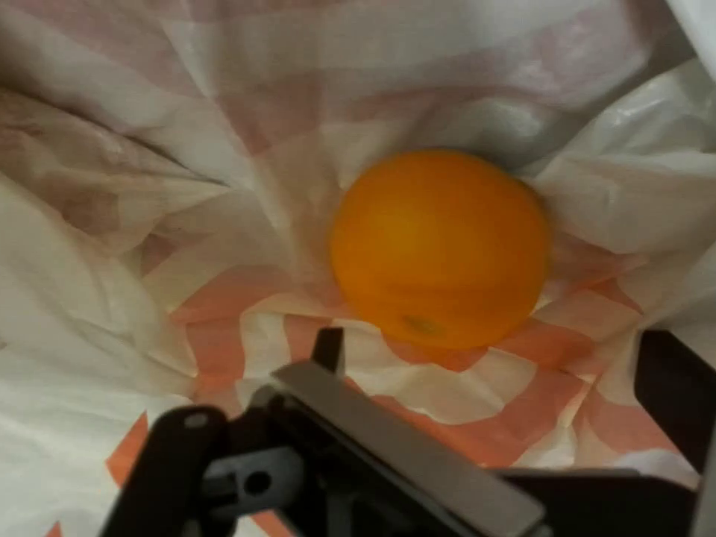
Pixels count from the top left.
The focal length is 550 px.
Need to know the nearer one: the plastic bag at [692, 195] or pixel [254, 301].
plastic bag at [692, 195]
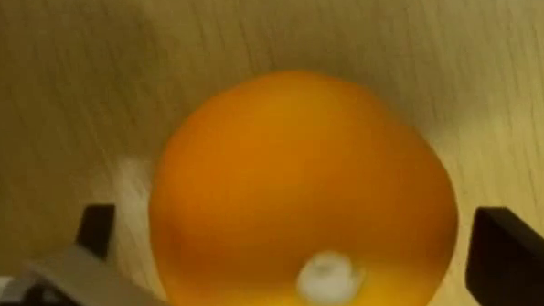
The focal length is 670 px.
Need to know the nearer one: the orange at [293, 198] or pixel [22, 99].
orange at [293, 198]
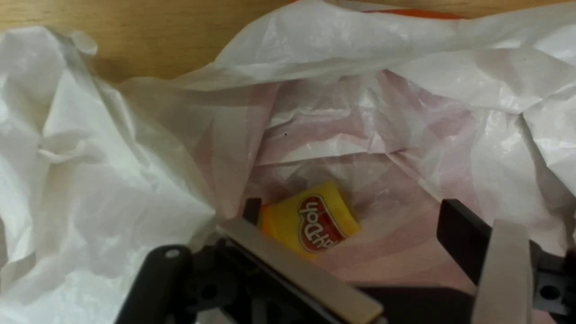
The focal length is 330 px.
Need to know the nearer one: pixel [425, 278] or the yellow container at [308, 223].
yellow container at [308, 223]
